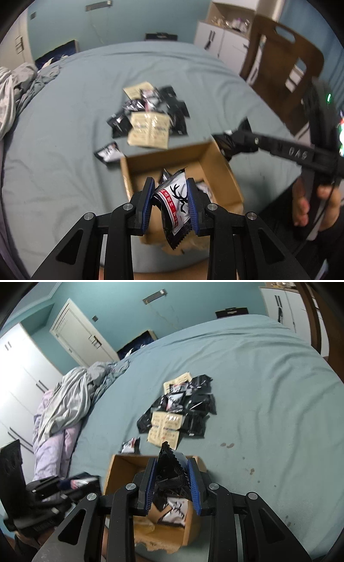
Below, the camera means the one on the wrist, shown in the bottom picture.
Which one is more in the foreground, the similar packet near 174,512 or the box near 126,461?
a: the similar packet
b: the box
a
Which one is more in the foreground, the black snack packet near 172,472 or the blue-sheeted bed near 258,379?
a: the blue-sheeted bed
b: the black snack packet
b
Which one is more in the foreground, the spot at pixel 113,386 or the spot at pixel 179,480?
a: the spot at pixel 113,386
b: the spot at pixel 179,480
b
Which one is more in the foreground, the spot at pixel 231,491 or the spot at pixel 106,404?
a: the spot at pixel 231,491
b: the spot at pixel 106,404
a
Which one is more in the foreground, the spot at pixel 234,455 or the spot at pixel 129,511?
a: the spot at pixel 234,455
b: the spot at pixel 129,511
b
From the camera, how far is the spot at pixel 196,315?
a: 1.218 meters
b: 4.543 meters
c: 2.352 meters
a
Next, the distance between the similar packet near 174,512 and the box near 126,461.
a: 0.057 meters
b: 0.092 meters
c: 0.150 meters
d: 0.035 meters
c
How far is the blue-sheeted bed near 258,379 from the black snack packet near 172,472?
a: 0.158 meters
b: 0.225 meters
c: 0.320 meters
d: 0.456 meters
c
